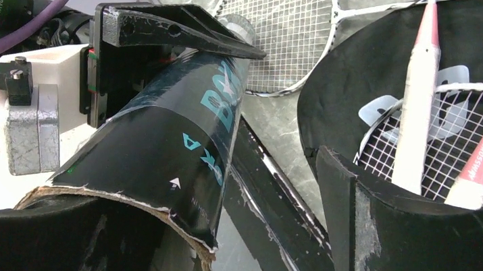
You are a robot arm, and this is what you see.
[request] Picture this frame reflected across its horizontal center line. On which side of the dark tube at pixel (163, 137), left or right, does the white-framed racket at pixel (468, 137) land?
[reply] right
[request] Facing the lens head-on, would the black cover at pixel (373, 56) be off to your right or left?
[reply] left
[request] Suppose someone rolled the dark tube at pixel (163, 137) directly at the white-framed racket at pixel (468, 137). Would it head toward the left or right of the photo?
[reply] right
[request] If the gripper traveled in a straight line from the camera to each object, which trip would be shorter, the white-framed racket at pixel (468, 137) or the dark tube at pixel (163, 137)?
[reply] the dark tube
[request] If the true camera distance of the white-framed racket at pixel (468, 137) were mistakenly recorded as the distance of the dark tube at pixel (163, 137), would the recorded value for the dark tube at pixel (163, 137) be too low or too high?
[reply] too high
